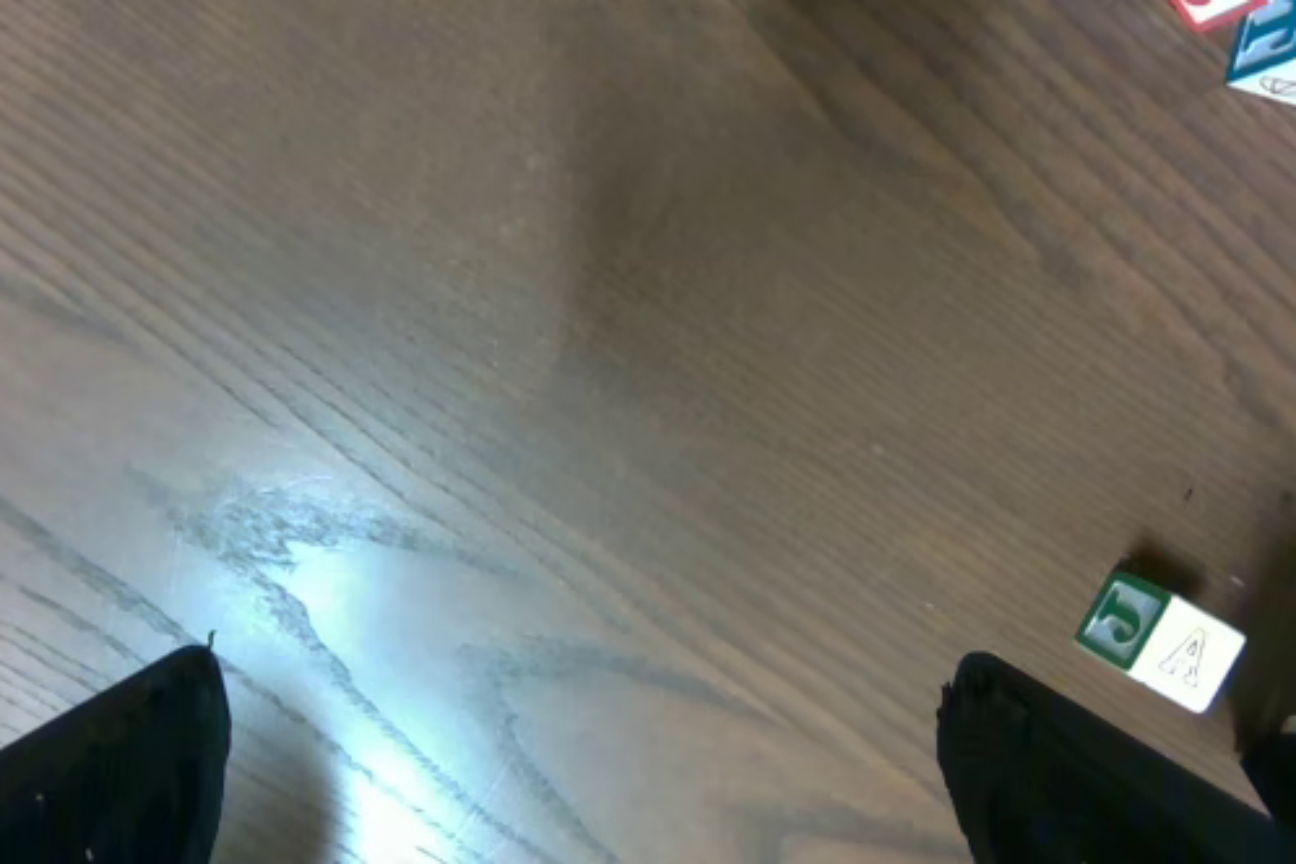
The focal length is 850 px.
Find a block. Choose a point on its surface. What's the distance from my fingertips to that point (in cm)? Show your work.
Where the fingertips would meet: at (579, 696), depth ≈ 9.5 cm
Block: at (1161, 641), depth ≈ 26.9 cm
Forward = object depth - fingertip depth = 26.9 - 9.5 = 17.4 cm
Right of the fingertips ≈ 18.6 cm
Down from the fingertips ≈ 4.5 cm
Total distance = sqrt(forward^2 + right^2 + down^2) = sqrt(17.4^2 + 18.6^2 + 4.5^2) = 25.9 cm
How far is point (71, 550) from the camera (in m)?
0.268
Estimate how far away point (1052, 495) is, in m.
0.294
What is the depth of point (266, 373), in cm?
26.9
